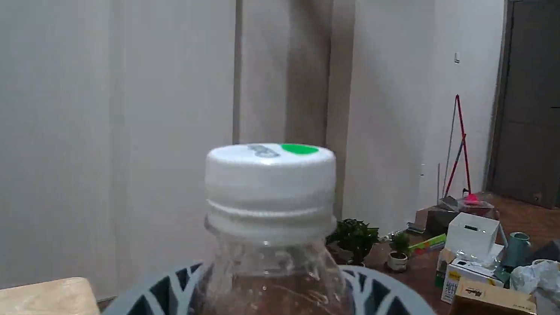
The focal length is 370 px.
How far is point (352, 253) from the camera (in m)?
2.155
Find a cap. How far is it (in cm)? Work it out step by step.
Pixel: (270, 175)
Endpoints: (204, 193), (335, 195)
Size in pixels = √((335 − 204)² + (195 − 193)²) = 131 px
Actual size ≈ 3.3 cm
Depth = focal length × actual size / size in pixels = 370 × 3.3 / 131 = 9.3 cm
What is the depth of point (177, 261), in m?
1.641
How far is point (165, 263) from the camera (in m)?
1.607
